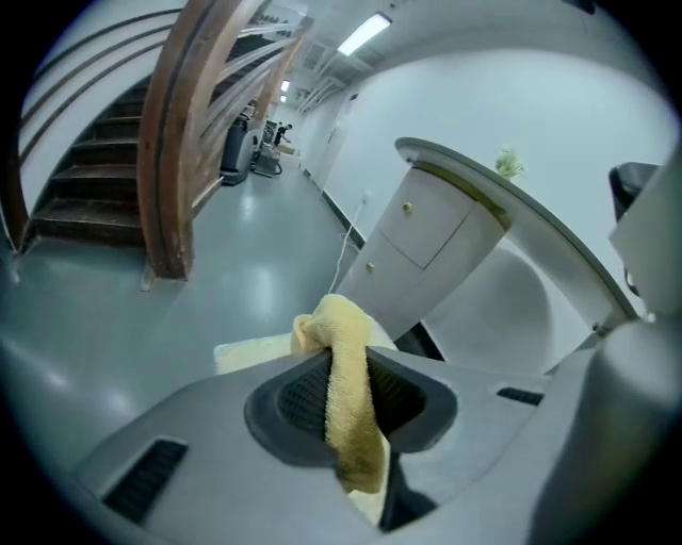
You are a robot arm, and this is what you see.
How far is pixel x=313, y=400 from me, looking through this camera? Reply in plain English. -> Around 6.4 centimetres.
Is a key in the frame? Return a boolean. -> false
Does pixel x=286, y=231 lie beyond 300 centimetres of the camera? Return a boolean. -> false
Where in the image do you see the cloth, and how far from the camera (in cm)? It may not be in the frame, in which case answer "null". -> x=353, y=415, 6.6 centimetres
